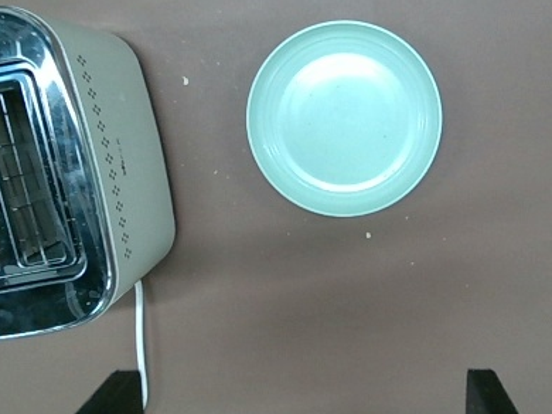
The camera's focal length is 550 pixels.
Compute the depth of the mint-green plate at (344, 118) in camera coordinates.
56.7 cm

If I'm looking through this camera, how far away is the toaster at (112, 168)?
45.9 cm

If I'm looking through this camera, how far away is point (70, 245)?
44.3 cm

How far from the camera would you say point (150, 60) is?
58.5 cm

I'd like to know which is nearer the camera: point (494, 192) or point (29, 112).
point (29, 112)

